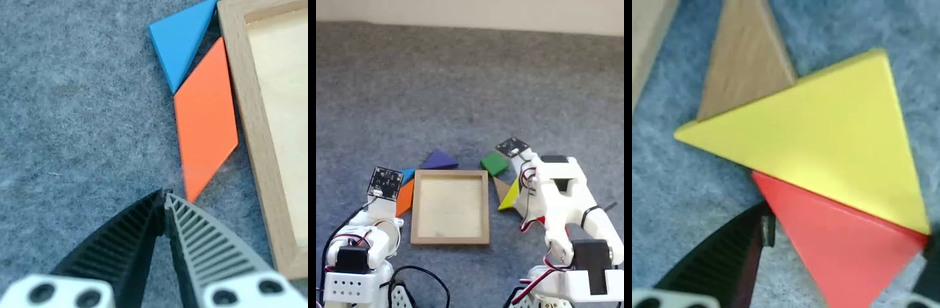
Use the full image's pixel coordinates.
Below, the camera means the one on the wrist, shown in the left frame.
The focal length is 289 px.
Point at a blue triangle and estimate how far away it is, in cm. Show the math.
Location: (182, 38)
Endpoints: (149, 25), (197, 48)
Apparent span = √((197 − 149)² + (48 − 25)²) = 53 px
True span ≈ 2.4 cm
Distance from the camera = focal length × true span ÷ apparent span = 289 × 2.4 ÷ 53 = 13.1 cm
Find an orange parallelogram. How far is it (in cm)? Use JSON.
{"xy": [205, 122], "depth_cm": 12.3}
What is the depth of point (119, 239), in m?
0.093
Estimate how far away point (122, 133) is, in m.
0.135
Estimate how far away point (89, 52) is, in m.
0.140
